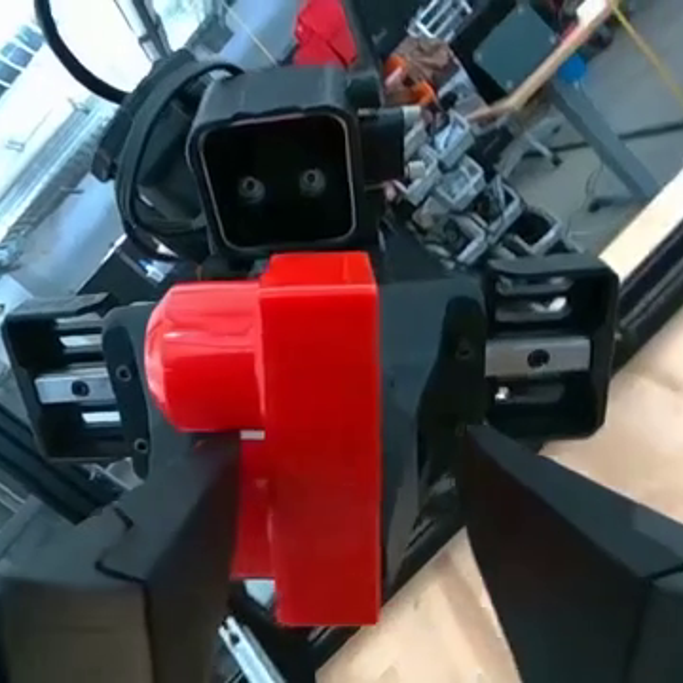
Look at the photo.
In the plane normal to the approach direction, the tool must move to align with the block seen at (x=285, y=437) by 11 mm left and 7 mm up.
